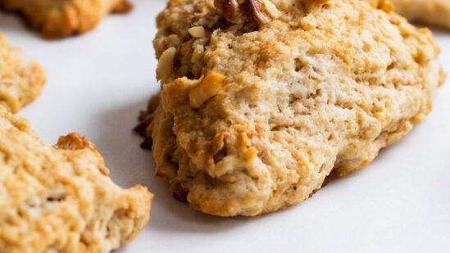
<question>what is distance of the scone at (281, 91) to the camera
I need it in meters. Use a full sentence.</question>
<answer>Along the camera's viewing axis, the scone at (281, 91) is 0.410m out.</answer>
